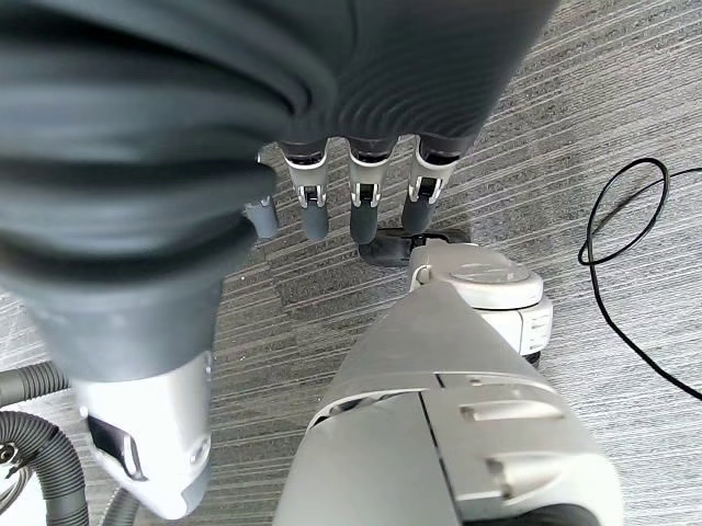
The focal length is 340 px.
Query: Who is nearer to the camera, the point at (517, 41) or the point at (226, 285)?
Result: point at (517, 41)
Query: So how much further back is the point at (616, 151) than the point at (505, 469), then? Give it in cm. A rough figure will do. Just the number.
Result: 44
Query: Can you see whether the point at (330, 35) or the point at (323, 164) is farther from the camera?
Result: point at (323, 164)
